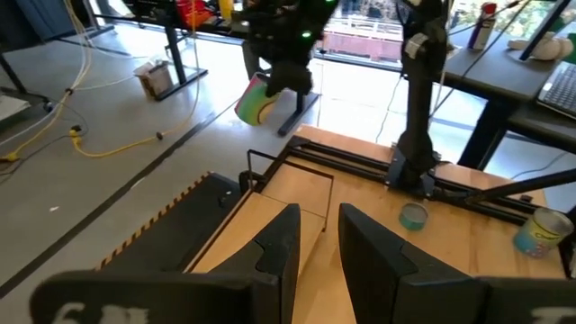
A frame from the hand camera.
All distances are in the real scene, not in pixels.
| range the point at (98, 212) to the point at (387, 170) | 1.83 m. |
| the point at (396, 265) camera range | 0.06 m. |
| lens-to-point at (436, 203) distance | 0.78 m. |
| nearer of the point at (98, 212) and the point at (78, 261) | The point at (78, 261). |
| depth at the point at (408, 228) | 0.71 m. |
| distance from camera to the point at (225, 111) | 2.81 m. |
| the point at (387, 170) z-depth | 0.86 m. |
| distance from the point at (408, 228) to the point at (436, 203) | 0.13 m. |
